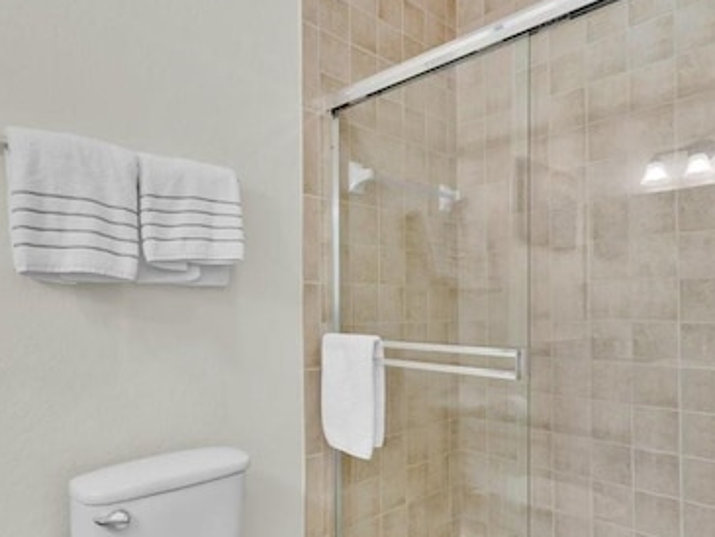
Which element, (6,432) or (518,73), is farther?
(518,73)

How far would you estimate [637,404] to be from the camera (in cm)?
176

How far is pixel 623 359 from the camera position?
1.80m

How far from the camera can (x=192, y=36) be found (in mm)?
1584

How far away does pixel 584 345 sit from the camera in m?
1.87

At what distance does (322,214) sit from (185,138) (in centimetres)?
49

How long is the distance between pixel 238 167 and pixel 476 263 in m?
0.75

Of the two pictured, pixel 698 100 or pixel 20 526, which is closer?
pixel 20 526

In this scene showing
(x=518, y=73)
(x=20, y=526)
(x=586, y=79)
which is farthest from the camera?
(x=586, y=79)

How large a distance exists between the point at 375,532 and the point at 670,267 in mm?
1313

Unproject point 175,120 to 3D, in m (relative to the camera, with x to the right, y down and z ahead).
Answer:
(-0.48, -0.38, 1.52)

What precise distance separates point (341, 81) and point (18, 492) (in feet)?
4.94

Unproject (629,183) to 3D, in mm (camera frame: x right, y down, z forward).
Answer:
(917, -280, 1809)

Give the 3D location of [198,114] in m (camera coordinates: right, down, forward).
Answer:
(-0.43, -0.41, 1.57)

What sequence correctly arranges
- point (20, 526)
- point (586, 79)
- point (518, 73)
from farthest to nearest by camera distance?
point (586, 79)
point (518, 73)
point (20, 526)

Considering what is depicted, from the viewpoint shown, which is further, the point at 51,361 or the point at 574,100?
the point at 574,100

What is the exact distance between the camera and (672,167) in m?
1.73

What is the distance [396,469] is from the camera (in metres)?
1.77

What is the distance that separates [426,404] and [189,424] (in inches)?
28.3

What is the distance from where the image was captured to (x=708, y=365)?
1.62m

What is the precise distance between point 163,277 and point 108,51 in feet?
1.85

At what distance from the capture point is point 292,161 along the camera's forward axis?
1763 mm

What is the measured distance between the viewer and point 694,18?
1511mm
